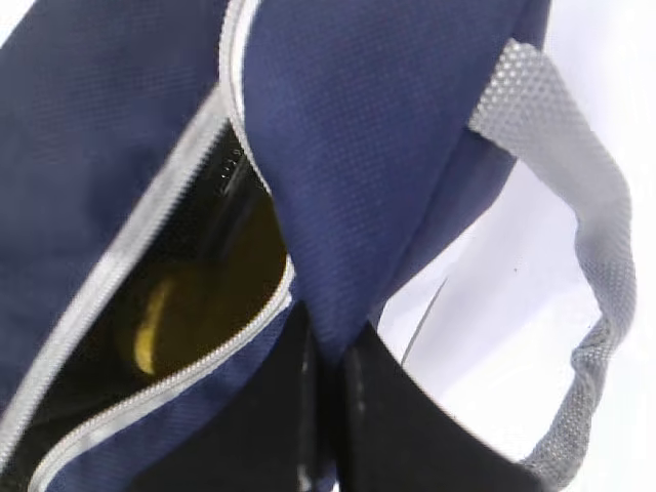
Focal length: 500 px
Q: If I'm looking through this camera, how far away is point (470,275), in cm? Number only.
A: 33.0
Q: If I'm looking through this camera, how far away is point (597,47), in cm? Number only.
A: 32.3
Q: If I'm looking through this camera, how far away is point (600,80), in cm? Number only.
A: 32.3
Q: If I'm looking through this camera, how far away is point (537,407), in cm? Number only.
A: 32.3
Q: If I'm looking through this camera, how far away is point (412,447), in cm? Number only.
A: 6.4
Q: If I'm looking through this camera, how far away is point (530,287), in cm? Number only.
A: 32.7
